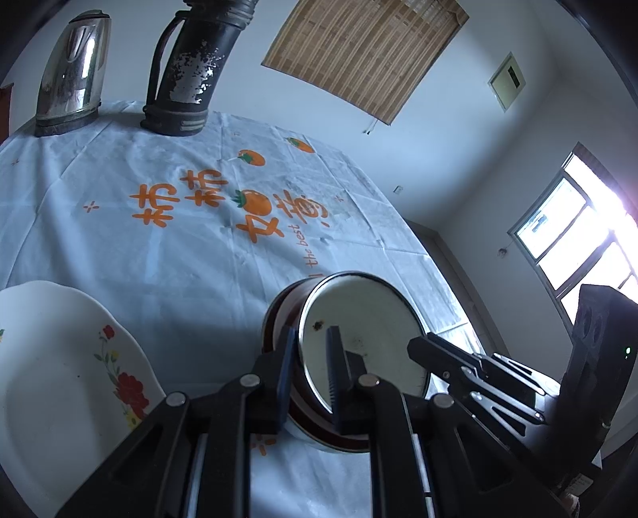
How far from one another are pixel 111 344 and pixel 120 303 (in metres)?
0.062

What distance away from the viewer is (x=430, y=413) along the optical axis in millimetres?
64

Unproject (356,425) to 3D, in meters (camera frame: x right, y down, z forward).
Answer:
(0.014, 0.049, 0.067)

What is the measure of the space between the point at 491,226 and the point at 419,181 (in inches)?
48.23

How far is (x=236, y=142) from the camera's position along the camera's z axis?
0.417 metres

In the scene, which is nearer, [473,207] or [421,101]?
[421,101]

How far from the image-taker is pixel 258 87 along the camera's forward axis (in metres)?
1.264

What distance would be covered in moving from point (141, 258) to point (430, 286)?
1.435 ft

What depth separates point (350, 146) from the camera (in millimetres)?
1844

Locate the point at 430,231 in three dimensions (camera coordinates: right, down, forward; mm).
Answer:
(1675, -582, 3114)

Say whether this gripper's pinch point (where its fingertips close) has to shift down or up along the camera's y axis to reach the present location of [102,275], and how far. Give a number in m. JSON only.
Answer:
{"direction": "up", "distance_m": 0.032}

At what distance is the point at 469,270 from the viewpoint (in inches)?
109.26

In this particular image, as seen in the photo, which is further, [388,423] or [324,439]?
[324,439]

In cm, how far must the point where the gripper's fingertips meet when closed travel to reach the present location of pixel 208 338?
9.0

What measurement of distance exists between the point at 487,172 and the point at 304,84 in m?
2.626

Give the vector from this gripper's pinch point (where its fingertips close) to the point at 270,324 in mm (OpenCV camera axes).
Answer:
(-23, -5, 6)

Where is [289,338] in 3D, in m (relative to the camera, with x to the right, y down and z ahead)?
(-0.010, 0.030, 0.109)

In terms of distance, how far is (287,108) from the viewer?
144.9cm

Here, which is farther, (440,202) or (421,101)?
(440,202)

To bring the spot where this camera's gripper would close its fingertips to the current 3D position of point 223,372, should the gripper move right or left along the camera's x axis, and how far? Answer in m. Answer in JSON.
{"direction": "left", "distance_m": 0.064}

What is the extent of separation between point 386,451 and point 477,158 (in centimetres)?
326.7

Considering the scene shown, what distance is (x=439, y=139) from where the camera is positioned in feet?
6.372

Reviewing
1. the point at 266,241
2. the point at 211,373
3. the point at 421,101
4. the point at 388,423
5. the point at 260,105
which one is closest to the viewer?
the point at 388,423

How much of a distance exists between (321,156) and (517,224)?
9.891 ft

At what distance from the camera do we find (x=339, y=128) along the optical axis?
5.533 feet

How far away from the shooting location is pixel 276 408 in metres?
0.070

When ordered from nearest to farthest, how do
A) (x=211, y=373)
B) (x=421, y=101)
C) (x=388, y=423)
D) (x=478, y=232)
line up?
(x=388, y=423) < (x=211, y=373) < (x=421, y=101) < (x=478, y=232)
